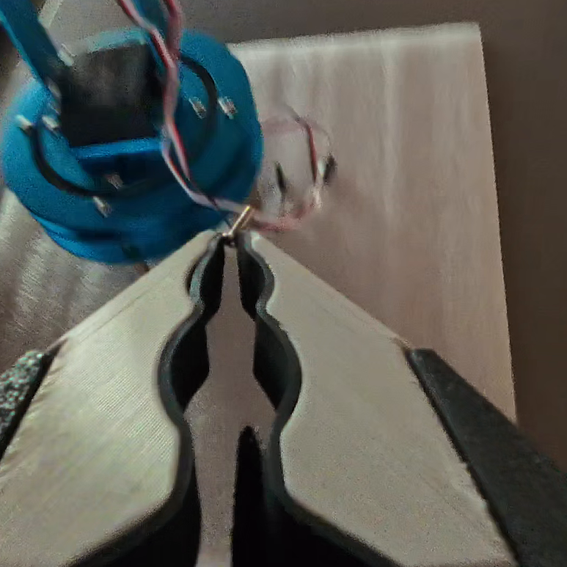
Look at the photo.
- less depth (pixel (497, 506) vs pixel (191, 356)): Pixel (497, 506)
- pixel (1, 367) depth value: 29 cm
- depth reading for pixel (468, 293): 29 cm
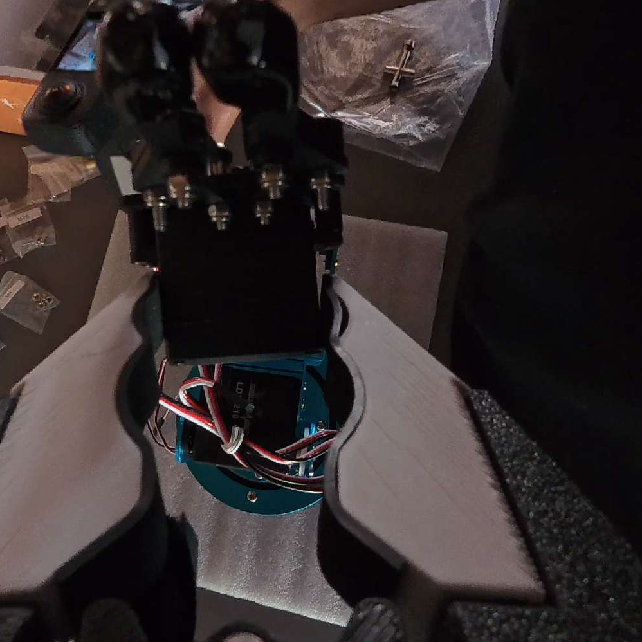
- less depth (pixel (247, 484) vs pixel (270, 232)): Pixel (270, 232)
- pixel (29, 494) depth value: 7 cm
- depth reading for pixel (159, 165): 9 cm
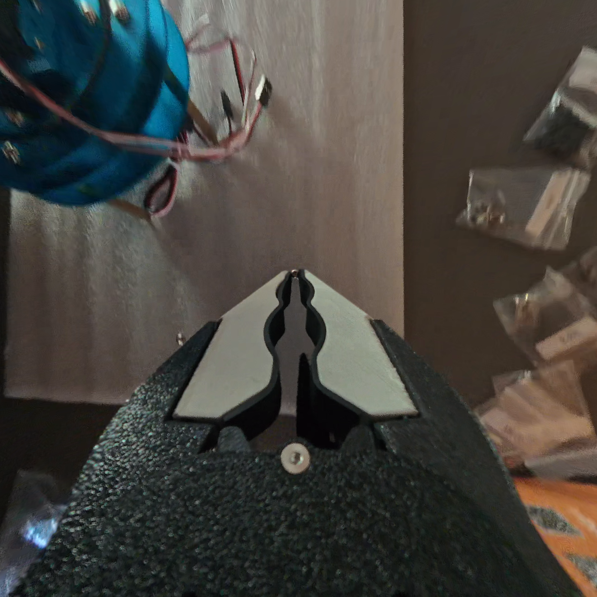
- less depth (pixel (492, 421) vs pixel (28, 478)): Pixel (492, 421)
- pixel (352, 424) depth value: 7 cm
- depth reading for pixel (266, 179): 16 cm
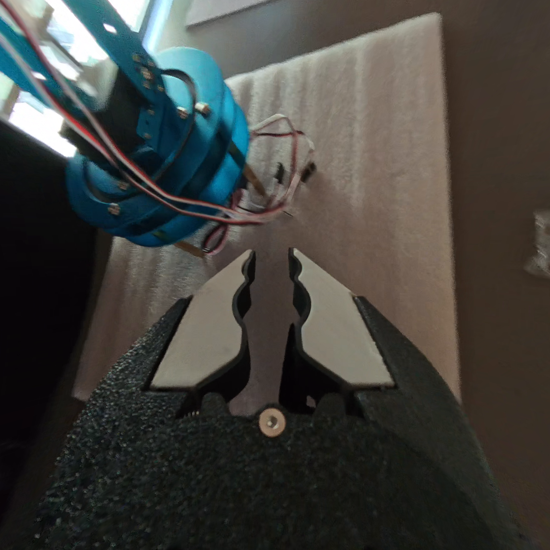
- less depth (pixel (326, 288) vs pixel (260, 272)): Pixel (326, 288)
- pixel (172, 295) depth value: 19 cm
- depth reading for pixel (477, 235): 13 cm
